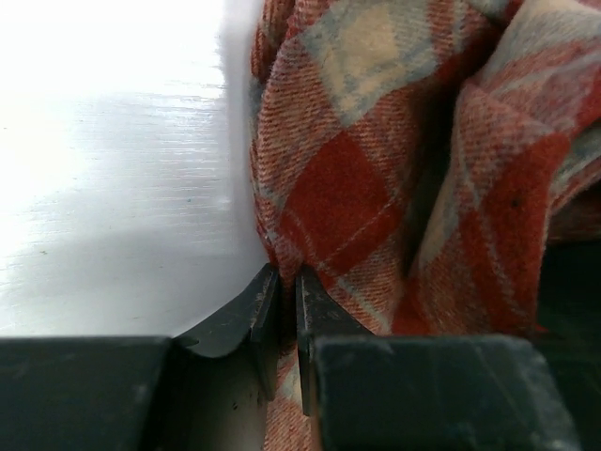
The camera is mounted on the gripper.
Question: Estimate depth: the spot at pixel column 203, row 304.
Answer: Approximately 13.9 cm.

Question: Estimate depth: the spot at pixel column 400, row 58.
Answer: Approximately 11.9 cm.

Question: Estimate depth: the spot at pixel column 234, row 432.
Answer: Approximately 6.8 cm.

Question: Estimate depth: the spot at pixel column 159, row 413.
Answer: Approximately 4.0 cm.

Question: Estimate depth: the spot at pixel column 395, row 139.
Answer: Approximately 13.0 cm.

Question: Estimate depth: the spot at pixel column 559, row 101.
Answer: Approximately 9.3 cm.

